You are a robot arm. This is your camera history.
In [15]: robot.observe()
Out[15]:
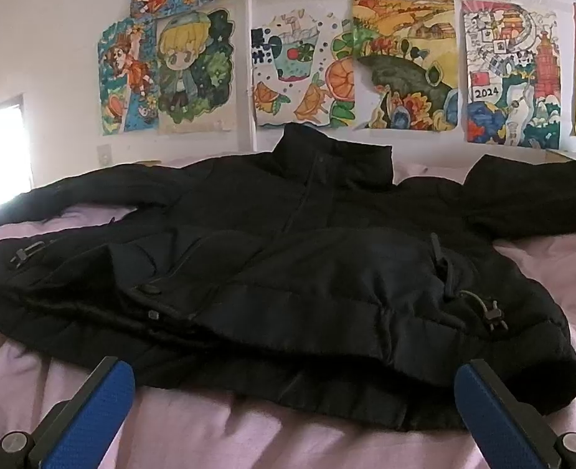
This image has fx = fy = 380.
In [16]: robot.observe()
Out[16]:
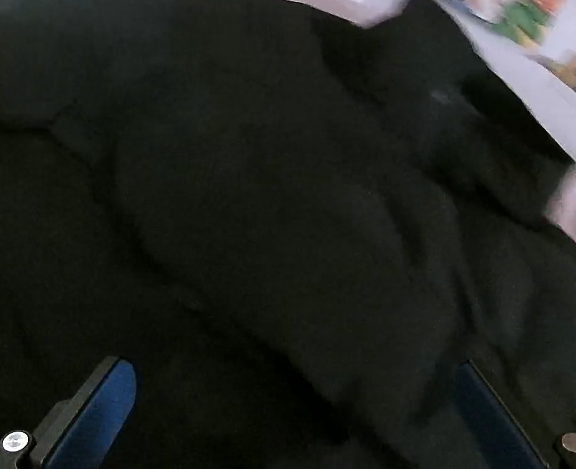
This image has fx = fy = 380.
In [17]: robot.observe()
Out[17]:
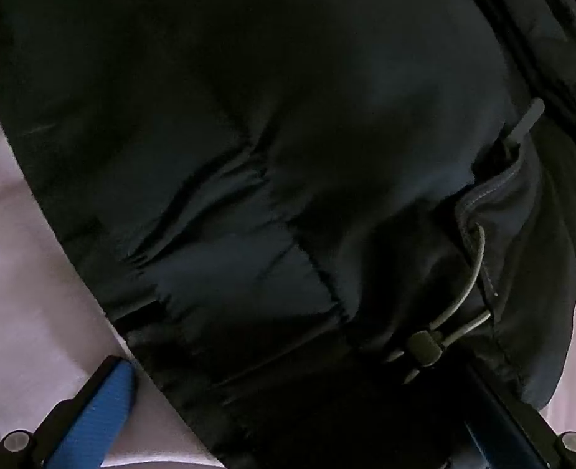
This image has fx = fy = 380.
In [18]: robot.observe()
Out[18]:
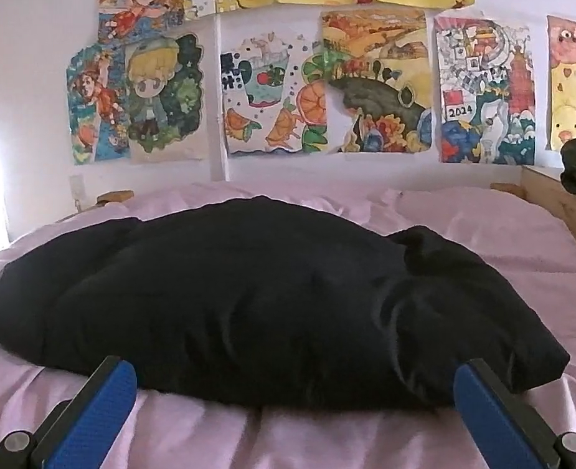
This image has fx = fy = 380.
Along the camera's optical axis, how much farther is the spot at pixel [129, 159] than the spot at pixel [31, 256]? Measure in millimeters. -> Around 687 millimeters, I think.
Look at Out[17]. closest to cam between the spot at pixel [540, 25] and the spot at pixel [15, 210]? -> It looks like the spot at pixel [15, 210] is nearer.
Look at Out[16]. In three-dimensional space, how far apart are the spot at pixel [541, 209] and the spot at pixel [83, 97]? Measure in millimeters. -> The distance is about 369 millimeters.
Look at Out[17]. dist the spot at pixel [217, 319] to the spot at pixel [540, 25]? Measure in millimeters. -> I'd say 347 millimeters.
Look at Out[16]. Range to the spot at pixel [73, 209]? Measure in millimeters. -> That's 198 millimeters.
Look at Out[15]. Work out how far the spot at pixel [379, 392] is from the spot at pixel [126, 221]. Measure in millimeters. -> Best guess: 479 millimeters.
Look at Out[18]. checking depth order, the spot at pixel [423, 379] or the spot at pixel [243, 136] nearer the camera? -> Pretty sure it's the spot at pixel [423, 379].
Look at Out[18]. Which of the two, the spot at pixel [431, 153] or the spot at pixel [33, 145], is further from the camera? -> I think the spot at pixel [33, 145].
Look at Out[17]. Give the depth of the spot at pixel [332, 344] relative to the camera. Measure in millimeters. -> 95 millimeters or so.
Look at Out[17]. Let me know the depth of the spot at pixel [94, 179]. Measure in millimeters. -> 83 millimeters, roughly.
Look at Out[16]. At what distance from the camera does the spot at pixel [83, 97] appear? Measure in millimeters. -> The depth is 229 millimeters.
